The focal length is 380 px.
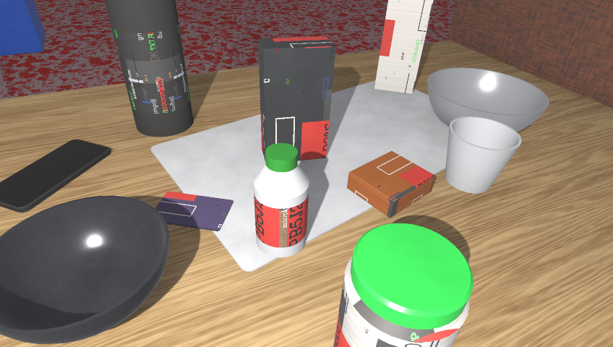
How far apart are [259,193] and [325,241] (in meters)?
0.11

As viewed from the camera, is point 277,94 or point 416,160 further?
point 416,160

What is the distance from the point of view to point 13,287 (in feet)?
1.08

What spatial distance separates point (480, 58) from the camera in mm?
943

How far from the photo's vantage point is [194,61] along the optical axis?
2.60m

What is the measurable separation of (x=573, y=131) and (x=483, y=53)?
0.39m

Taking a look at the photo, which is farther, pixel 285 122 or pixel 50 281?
pixel 285 122

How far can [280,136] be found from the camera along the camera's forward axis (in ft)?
1.68

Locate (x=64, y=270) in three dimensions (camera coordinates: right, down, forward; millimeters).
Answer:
(-233, 93, 367)

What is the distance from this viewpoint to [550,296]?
1.233ft

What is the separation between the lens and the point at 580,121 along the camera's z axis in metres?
0.69

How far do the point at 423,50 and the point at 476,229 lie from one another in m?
0.66

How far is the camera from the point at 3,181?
1.537 feet

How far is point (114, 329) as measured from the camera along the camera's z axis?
328 millimetres

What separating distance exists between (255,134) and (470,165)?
0.31m

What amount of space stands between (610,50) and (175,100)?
792mm

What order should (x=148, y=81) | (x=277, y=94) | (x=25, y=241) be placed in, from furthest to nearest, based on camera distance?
(x=148, y=81), (x=277, y=94), (x=25, y=241)

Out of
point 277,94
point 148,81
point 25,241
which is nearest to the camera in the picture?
point 25,241

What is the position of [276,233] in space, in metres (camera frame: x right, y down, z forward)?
(-0.030, 0.060, 0.377)

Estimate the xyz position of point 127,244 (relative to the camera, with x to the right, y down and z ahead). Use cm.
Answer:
(-18.2, 7.2, 38.7)

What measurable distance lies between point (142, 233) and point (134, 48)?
10.33 inches

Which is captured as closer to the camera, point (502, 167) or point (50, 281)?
point (50, 281)

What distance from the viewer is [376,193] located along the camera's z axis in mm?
454
